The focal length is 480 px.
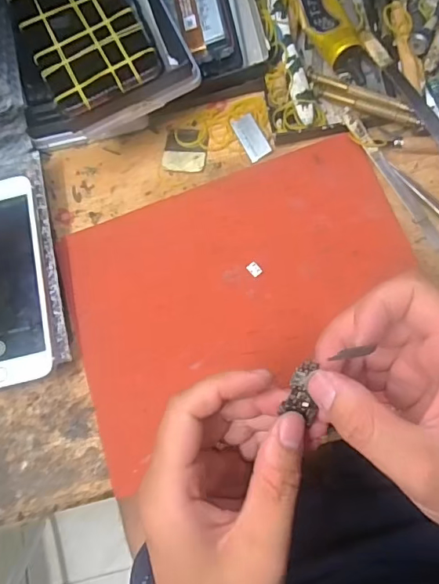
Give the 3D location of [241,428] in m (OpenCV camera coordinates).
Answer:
(0.012, 0.073, 0.254)

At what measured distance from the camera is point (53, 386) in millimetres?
369

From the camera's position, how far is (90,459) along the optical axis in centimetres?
34.7

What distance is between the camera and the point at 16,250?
1.194 ft

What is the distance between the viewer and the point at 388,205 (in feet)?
1.141

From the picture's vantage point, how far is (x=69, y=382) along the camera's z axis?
368 mm

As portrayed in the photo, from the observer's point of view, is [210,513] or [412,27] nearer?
[210,513]

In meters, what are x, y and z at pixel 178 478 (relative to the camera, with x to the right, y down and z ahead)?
(-0.018, 0.084, 0.217)

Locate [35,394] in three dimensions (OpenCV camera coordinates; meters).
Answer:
(-0.136, 0.076, 0.368)

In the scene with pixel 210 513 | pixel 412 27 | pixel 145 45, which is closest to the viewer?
pixel 210 513

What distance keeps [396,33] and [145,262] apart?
269mm

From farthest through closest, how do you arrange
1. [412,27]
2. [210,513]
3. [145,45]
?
[412,27] > [145,45] > [210,513]

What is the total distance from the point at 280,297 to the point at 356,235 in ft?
0.239

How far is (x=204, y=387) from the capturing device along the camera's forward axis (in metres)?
0.227

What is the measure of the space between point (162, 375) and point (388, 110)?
0.841 ft

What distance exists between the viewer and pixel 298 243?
356 millimetres

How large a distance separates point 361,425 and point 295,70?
28.2 cm

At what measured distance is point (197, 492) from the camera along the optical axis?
0.220m

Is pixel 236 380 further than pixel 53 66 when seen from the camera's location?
No

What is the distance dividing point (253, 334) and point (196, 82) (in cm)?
19.2

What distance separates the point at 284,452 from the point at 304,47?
0.334 meters

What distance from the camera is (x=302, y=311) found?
13.37 inches

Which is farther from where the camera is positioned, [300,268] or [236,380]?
[300,268]
